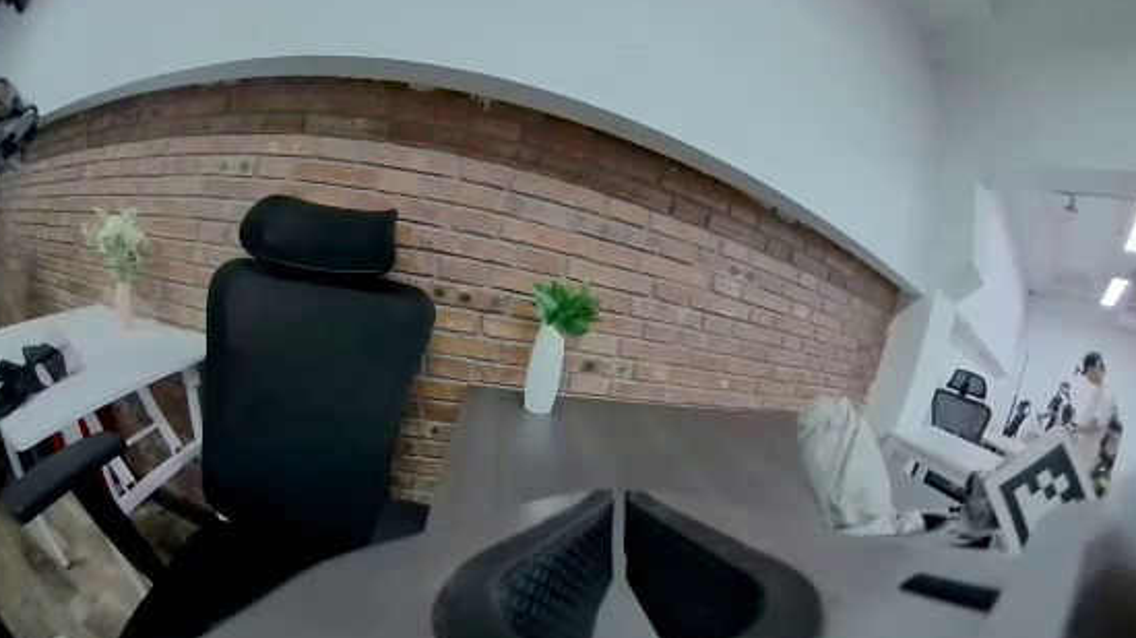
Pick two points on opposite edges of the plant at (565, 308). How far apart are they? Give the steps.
True size ≈ 12.5 cm
Edges: (537, 304), (596, 314)
Size in pixels = √((596 − 537)² + (314 − 304)²) = 60 px
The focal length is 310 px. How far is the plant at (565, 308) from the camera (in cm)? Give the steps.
Distance from the camera = focal length × true size / size in pixels = 310 × 12.5 / 60 = 64.6 cm
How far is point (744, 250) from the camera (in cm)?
91.2
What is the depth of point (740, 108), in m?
0.667
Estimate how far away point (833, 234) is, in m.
0.905
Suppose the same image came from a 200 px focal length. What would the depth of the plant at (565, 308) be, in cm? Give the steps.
Distance from the camera = focal length × true size / size in pixels = 200 × 12.5 / 60 = 41.7 cm
